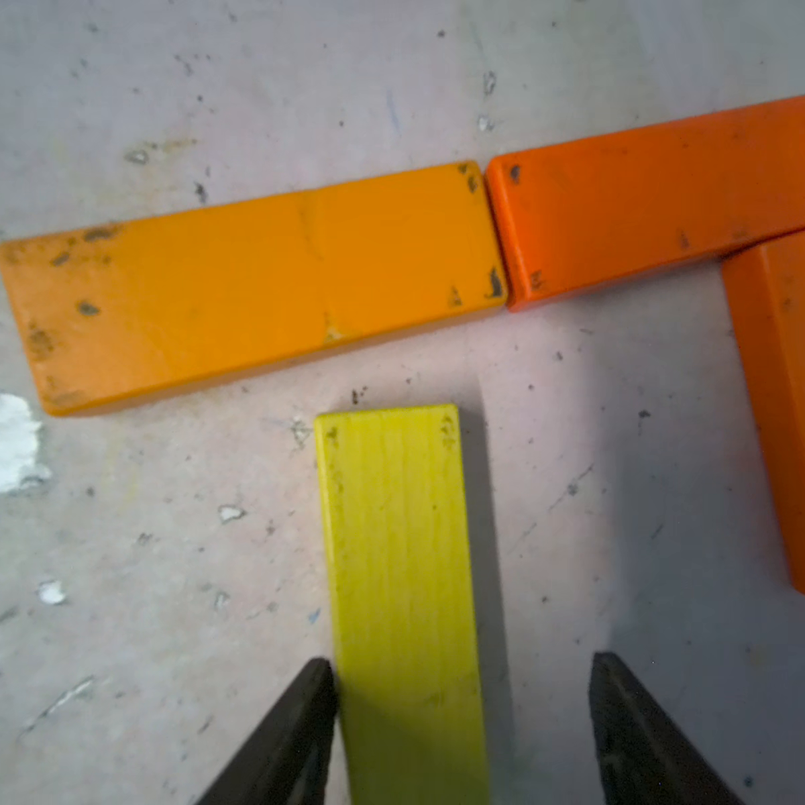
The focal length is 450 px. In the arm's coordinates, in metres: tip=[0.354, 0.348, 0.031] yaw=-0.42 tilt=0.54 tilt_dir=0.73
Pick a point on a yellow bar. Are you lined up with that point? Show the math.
Yellow bar: pixel (400, 557)
Going straight down, the gripper lands at: (453, 675)
Gap right in the image ≈ -0.012 m
Gap up in the image ≈ 0.024 m
Image right, in the arm's axes = (cos(yaw), sin(yaw)) = (cos(-0.42), sin(-0.42)) = (0.913, -0.408)
Image up, in the arm's axes = (-sin(yaw), cos(yaw)) = (0.408, 0.913)
Move = gap right · image right + gap up · image up = -0.012 · (0.913, -0.408) + 0.024 · (0.408, 0.913) = (-0.001, 0.027) m
New position = tip + move = (0.354, 0.348) + (-0.001, 0.027) = (0.353, 0.375) m
Distance to move = √((-0.001)² + 0.027²) = 0.027 m
Lined up (within 0.02 m)? 0.027 ≥ 0.02, so no
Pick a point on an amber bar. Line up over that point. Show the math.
Amber bar: pixel (246, 292)
Going straight down, the gripper lands at: (453, 675)
Gap right in the image ≈ -0.041 m
Gap up in the image ≈ 0.072 m
Image right, in the arm's axes = (cos(yaw), sin(yaw)) = (cos(-0.42), sin(-0.42)) = (0.913, -0.408)
Image up, in the arm's axes = (-sin(yaw), cos(yaw)) = (0.408, 0.913)
Move = gap right · image right + gap up · image up = -0.041 · (0.913, -0.408) + 0.072 · (0.408, 0.913) = (-0.008, 0.082) m
New position = tip + move = (0.354, 0.348) + (-0.008, 0.082) = (0.346, 0.430) m
Distance to move = √((-0.008)² + 0.082²) = 0.082 m
Already lined up (within 0.02 m)? 0.082 ≥ 0.02, so no
